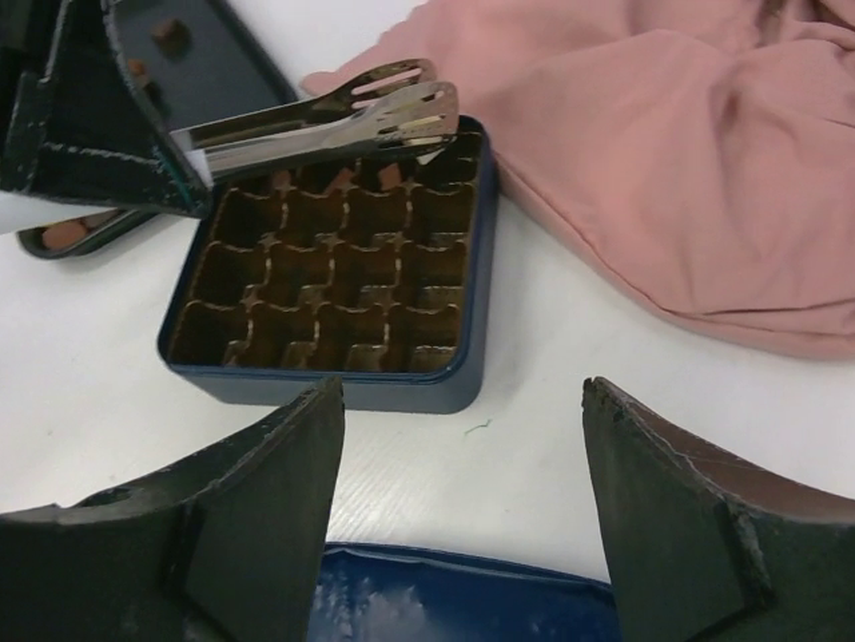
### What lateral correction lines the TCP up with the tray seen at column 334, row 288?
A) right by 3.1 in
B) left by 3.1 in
B

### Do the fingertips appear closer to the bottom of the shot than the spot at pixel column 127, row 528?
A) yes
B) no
B

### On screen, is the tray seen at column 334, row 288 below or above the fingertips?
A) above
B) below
A

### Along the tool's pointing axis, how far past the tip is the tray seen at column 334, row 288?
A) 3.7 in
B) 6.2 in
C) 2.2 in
B

